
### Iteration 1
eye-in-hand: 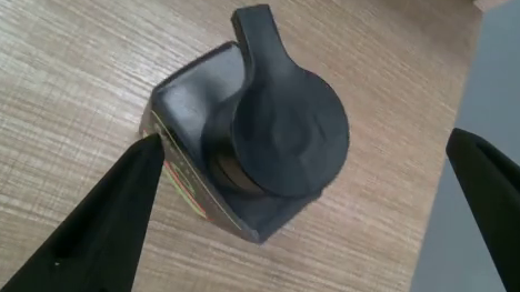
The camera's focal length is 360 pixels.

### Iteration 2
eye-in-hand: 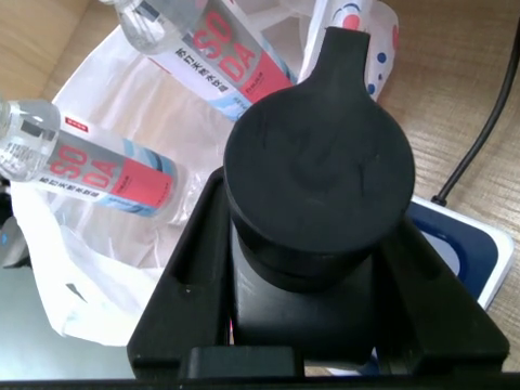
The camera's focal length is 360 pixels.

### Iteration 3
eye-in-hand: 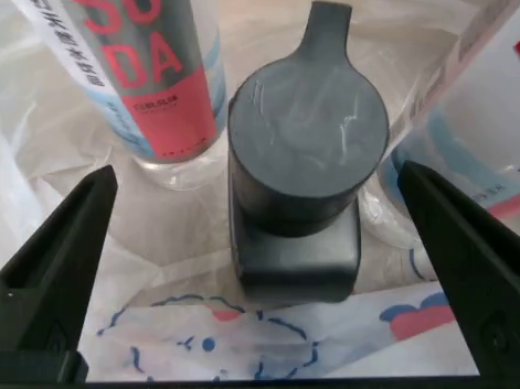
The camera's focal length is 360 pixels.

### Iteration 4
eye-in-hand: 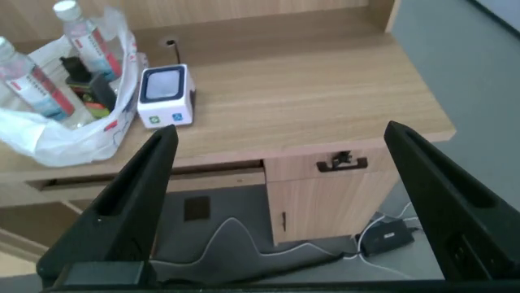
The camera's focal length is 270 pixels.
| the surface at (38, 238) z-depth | 0.85 meters |
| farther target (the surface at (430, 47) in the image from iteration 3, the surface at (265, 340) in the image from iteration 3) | The surface at (430, 47) in the image from iteration 3 |
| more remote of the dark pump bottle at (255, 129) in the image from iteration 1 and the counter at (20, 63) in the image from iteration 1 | The counter |
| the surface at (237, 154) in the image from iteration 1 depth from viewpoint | 0.09 meters |
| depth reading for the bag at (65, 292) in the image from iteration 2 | 0.27 meters |
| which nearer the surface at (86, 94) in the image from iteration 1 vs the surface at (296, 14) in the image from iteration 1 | The surface at (86, 94) in the image from iteration 1 |
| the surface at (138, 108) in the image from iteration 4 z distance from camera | 0.46 meters |
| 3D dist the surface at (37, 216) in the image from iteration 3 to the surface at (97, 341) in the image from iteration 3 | 0.06 meters |
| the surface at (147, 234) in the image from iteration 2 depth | 0.37 meters |
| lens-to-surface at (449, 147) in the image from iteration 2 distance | 0.25 meters |
